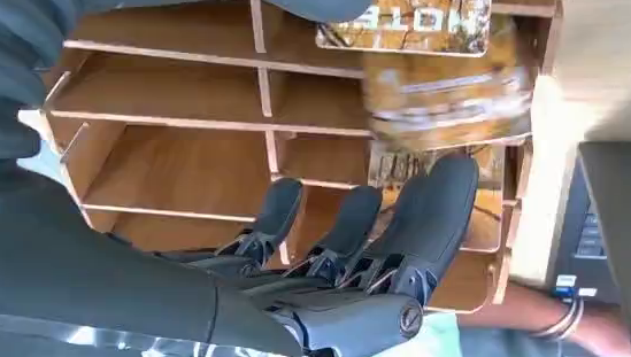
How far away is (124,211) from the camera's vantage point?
251mm

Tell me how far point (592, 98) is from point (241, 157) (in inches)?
8.33

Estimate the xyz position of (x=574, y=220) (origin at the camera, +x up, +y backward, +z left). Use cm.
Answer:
(-3.5, -38.2, -21.0)

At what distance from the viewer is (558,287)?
481 mm

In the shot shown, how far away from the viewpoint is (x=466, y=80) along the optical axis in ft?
0.537

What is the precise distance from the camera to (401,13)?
0.149 meters

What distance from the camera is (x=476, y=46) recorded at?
0.144 metres

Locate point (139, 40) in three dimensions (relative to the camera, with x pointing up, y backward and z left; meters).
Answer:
(0.052, -0.194, 0.065)

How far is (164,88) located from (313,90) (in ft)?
0.208

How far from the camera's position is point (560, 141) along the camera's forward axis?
0.324 m

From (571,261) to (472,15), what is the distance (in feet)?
1.205

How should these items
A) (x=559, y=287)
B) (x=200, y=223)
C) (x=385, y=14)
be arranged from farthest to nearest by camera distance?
(x=559, y=287) → (x=200, y=223) → (x=385, y=14)

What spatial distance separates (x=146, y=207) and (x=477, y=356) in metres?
0.389

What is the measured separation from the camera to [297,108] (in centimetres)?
20.8

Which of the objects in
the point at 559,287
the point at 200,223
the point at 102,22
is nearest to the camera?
the point at 102,22

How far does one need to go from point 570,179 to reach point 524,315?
19.3 cm

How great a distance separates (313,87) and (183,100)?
5.4 centimetres

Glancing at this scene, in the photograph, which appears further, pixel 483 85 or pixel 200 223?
pixel 200 223

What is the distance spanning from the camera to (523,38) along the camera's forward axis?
6.41 inches

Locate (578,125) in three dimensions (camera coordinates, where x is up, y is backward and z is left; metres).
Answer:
(0.035, -0.308, -0.172)

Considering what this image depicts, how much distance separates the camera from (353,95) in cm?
20.8

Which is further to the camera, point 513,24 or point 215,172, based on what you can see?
point 215,172

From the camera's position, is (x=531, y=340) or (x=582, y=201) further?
(x=531, y=340)
